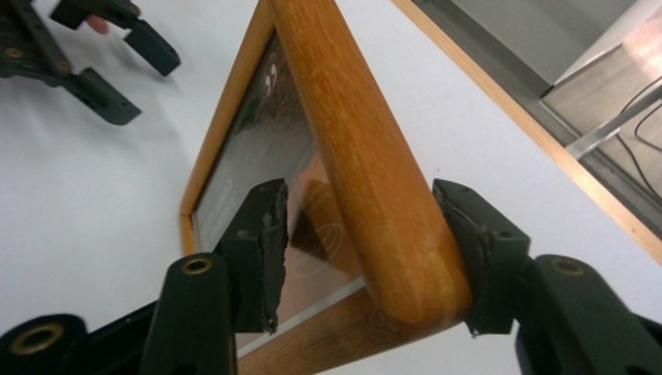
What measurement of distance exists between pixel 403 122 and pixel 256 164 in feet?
0.73

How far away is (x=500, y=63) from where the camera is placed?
162.3 cm

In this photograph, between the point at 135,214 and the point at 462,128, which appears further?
the point at 462,128

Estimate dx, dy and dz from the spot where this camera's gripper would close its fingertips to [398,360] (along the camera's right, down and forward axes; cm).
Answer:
(3.5, 10.5, 10.5)

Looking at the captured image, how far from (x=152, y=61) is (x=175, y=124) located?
55 mm

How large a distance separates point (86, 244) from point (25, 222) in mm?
39

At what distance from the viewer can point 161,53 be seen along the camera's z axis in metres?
0.27

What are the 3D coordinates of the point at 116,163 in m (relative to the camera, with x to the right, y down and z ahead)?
(-0.153, -0.017, 0.241)

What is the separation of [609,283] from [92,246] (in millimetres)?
398

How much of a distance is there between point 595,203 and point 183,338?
40.0cm

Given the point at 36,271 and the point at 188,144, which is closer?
the point at 36,271

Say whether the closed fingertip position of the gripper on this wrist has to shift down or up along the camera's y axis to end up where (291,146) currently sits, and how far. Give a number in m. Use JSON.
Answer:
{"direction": "up", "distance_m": 0.019}

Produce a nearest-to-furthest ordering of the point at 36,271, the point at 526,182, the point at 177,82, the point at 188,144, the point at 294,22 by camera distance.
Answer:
the point at 294,22
the point at 36,271
the point at 188,144
the point at 177,82
the point at 526,182

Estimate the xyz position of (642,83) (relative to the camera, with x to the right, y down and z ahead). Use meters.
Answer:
(1.772, -0.588, 1.917)

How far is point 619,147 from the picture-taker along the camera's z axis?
5.297 ft

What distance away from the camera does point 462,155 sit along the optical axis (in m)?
0.32

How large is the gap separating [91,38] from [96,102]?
120 mm

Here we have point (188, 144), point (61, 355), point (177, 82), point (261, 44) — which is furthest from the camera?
point (177, 82)

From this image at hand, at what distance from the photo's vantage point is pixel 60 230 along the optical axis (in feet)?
0.69

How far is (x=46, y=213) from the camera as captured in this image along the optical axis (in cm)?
21.4

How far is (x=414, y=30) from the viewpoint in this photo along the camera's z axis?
0.41 meters

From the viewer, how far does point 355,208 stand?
2.83 inches

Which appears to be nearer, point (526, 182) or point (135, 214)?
point (135, 214)

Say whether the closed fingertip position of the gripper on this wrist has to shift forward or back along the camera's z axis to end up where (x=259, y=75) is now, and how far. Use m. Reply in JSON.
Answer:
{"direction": "forward", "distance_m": 0.023}

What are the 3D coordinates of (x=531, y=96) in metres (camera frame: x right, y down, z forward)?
(0.946, -0.428, 1.585)

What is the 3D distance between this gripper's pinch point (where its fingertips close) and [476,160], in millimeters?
252

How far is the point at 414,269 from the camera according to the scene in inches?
2.58
